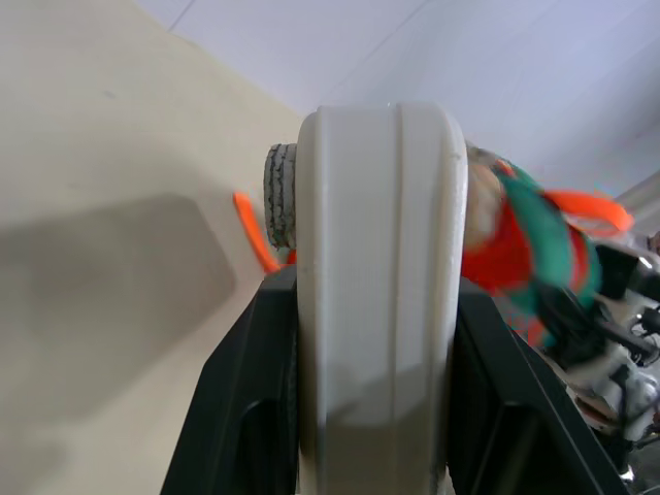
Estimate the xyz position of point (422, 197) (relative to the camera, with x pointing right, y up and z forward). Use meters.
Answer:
(0.015, 0.008, 0.067)

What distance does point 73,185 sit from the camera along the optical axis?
0.205 metres

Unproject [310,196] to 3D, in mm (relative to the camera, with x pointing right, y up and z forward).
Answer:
(-3, 9, 68)

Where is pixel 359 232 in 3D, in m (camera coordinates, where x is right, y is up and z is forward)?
(0.005, 0.003, 0.067)

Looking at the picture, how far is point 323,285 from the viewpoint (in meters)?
0.066

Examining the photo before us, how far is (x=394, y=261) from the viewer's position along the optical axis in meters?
0.067

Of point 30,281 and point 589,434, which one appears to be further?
point 30,281

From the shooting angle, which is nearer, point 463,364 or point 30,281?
point 463,364

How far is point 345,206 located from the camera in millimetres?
68

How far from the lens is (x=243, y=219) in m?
0.299

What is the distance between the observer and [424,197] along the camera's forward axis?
67mm

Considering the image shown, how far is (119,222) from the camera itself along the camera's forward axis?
212 millimetres

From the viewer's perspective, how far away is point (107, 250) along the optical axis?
19.7cm

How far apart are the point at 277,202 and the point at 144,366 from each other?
13.6cm

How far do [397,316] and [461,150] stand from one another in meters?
0.030

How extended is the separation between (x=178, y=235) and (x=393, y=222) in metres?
0.200

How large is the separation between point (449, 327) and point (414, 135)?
3.2 centimetres

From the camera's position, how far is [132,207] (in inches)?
8.86

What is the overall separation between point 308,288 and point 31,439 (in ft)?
0.421
